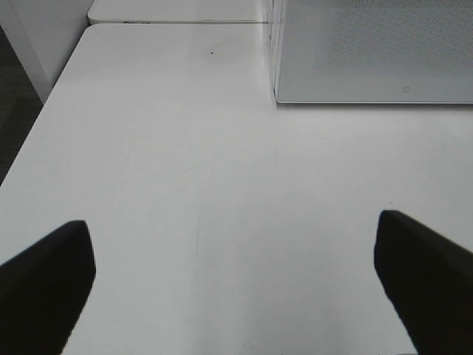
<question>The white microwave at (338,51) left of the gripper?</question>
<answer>nope</answer>
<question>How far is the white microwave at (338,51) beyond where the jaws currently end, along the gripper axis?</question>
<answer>0.382 meters</answer>
